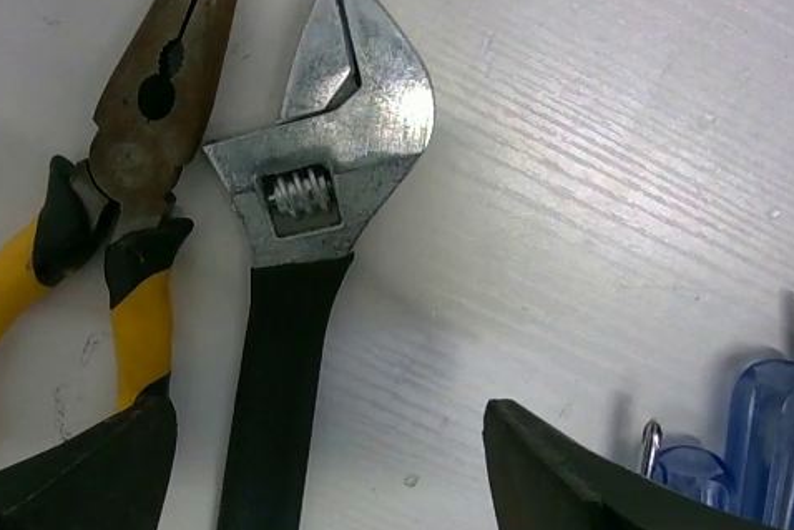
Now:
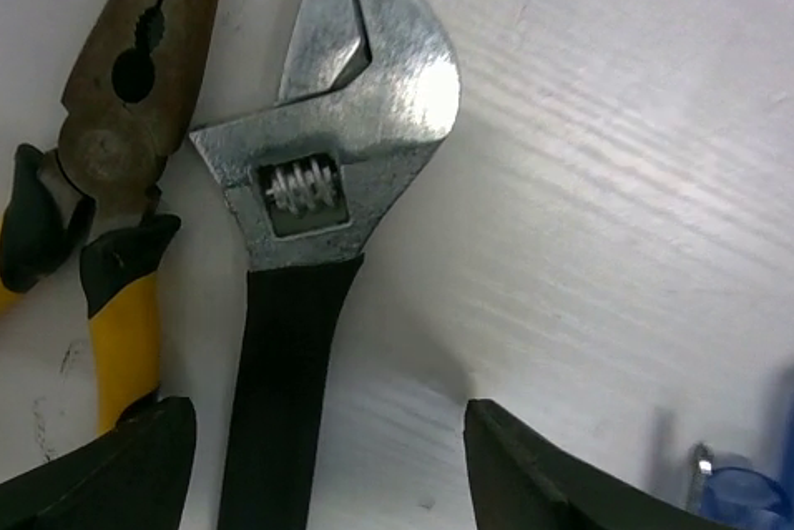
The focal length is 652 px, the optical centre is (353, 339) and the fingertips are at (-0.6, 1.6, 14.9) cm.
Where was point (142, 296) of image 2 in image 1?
[158, 289]
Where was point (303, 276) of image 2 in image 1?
[300, 272]
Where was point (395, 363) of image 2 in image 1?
[384, 352]
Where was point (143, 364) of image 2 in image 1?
[158, 350]
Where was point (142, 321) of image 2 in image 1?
[157, 312]
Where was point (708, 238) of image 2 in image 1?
[654, 239]
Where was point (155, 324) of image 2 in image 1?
[168, 315]
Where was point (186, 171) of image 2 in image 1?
[199, 179]
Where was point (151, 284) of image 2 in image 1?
[166, 280]
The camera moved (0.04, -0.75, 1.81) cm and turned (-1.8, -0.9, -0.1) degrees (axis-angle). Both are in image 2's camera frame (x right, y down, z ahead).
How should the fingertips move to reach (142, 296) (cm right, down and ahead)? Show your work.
In image 1: (158, 289)
Lens distortion: small
Without the rotation = (158, 289) rotated by (1.8, 0.9, 0.1) degrees = (169, 268)
Parallax in y = 268 - 296 = -28 px
Pixels from centre = 268 - 339 = -71 px
Depth = (focal length × move down - pixels from centre × move ahead) / parallax = (652 × (-0.75) - (-71) × 1.81) / (-28) = (-489 - (-128.51)) / (-28) = -360.49 / (-28) = 12.9 cm
Right of the camera = (x - centre x) × depth / focal length = (142 - 353) × 12.9 / 652 = -4.2 cm
Down from the camera = (y - centre y) × depth / focal length = (296 - 339) × 12.9 / 652 = -0.9 cm
From the fingertips = (right, down, depth) - fingertips = (-4.2, -0.9, 12.9) - (-0.6, 1.6, 14.9) = (-3.6, -2.5, -2.0) cm
If I closed now, would that point be between the fingertips? no
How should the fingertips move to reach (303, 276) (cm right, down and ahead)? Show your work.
In image 1: (300, 272)
Lens distortion: small
Without the rotation = (300, 272) rotated by (1.8, 0.9, 0.1) degrees = (310, 251)
Parallax in y = 251 - 276 = -25 px
Pixels from centre = 251 - 339 = -88 px
Depth = (focal length × move down - pixels from centre × move ahead) / parallax = (652 × (-0.75) - (-88) × 1.81) / (-25) = (-489 - (-159.28)) / (-25) = -329.72 / (-25) = 13.2 cm
Right of the camera = (x - centre x) × depth / focal length = (303 - 353) × 13.2 / 652 = -1.0 cm
Down from the camera = (y - centre y) × depth / focal length = (276 - 339) × 13.2 / 652 = -1.3 cm
From the fingertips = (right, down, depth) - fingertips = (-1.0, -1.3, 13.2) - (-0.6, 1.6, 14.9) = (-0.4, -2.9, -1.7) cm
If I closed now, would that point be between the fingertips? no
